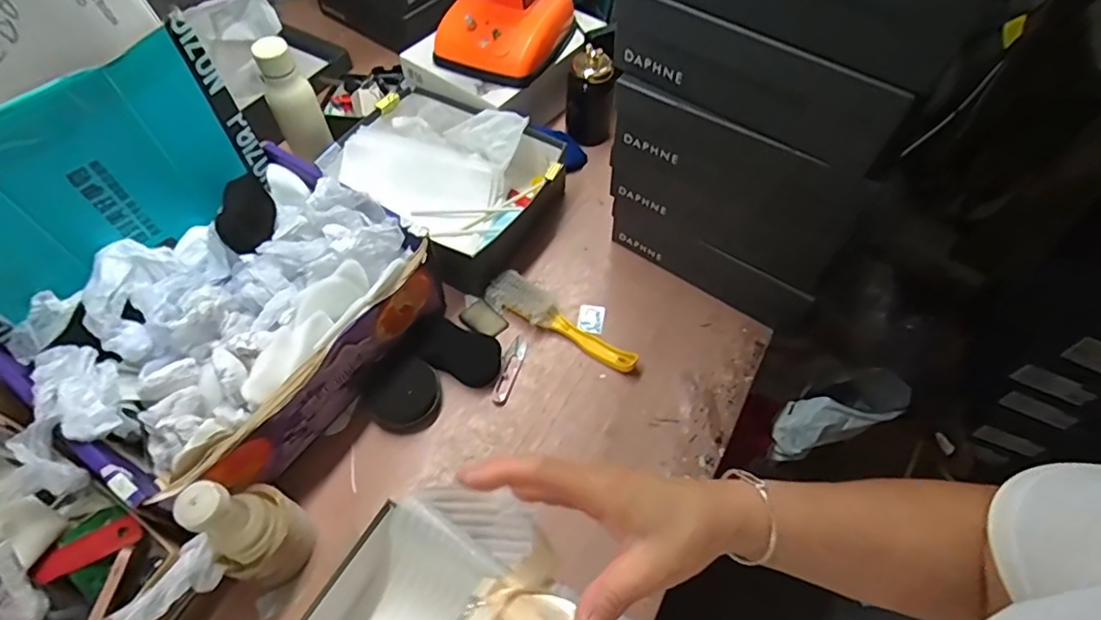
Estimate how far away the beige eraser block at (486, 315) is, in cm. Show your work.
Edge pixels: (466, 306), (500, 333)
Actual span across the line of sight: about 6.0 cm
Span in the image = sqrt((500 - 466)^2 + (333 - 306)^2) = 43 px
Focal length: about 570 px
Depth = focal length * actual span / span in the image = 570 * 6.0 / 43 = 79.5 cm
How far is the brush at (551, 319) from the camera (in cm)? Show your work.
Edge pixels: (491, 283), (639, 360)
Actual span across the line of sight: about 22.8 cm
Span in the image = sqrt((639 - 491)^2 + (360 - 283)^2) = 167 px
Depth = focal length * actual span / span in the image = 570 * 22.8 / 167 = 77.8 cm
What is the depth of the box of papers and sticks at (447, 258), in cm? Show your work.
Edge pixels: (398, 92), (519, 252)
Actual span across the line of sight: about 30.5 cm
Span in the image = sqrt((519 - 398)^2 + (252 - 92)^2) = 201 px
Depth = focal length * actual span / span in the image = 570 * 30.5 / 201 = 86.5 cm
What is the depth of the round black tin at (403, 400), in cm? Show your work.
Edge pixels: (364, 397), (442, 397)
Actual span across the line of sight: about 9.8 cm
Span in the image = 442 - 364 = 78 px
Depth = focal length * actual span / span in the image = 570 * 9.8 / 78 = 71.6 cm
